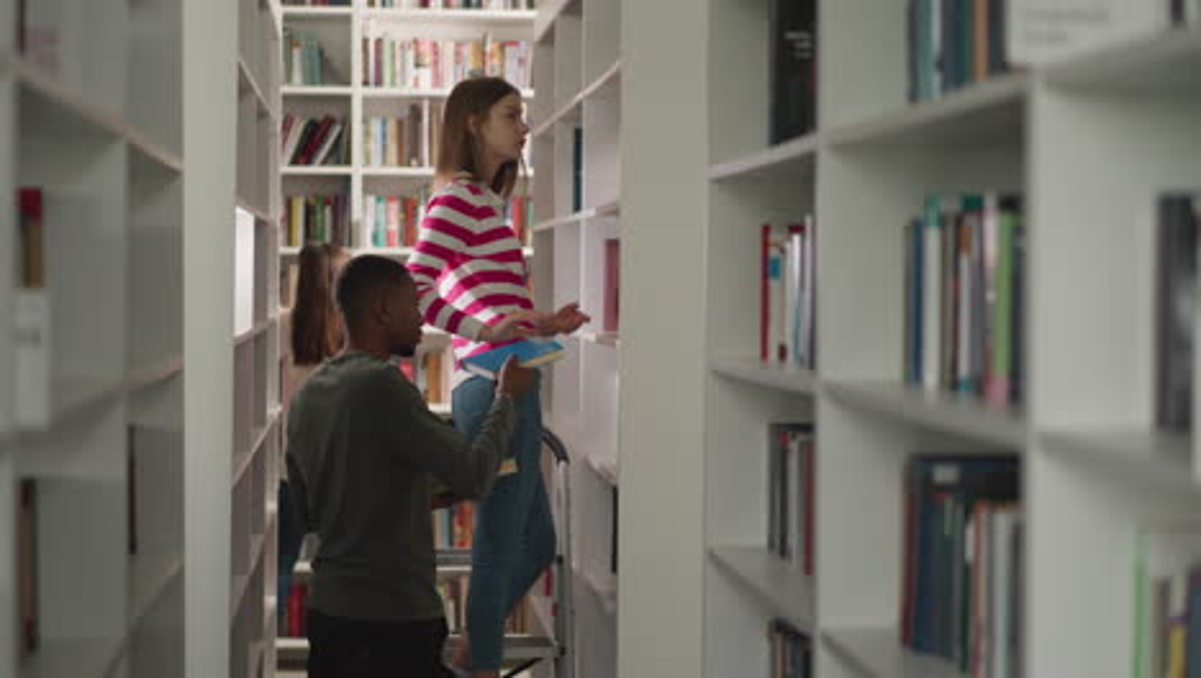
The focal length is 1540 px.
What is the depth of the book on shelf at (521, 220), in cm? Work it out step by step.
Opposite edges: (525, 195), (523, 245)
Actual size ≈ 19.8 cm
Size in pixels = √((525 - 523)² + (245 - 195)²) = 50 px
Depth = focal length · actual size / size in pixels = 1540 · 19.8 / 50 = 609.8 cm
